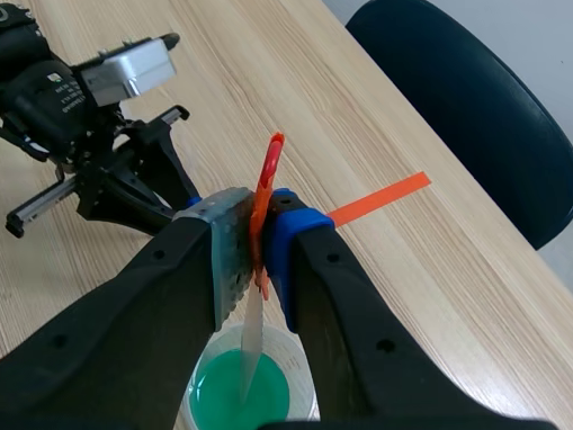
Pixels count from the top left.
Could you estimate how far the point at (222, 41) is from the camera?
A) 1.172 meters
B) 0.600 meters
B) 0.600 meters
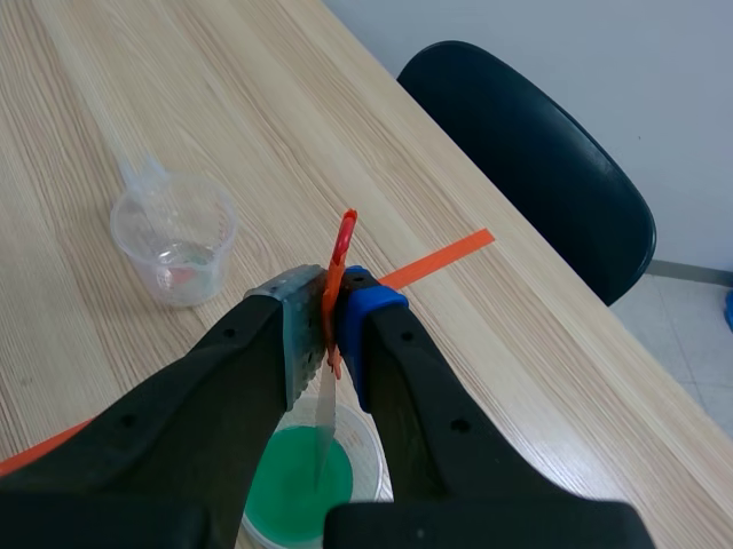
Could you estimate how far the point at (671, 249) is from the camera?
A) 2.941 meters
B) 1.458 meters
B) 1.458 meters
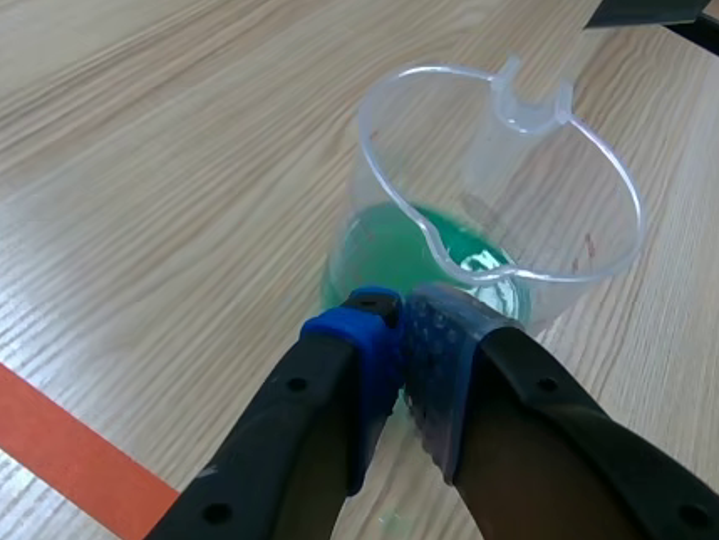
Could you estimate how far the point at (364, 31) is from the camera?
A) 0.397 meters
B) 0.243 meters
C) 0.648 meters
A) 0.397 meters
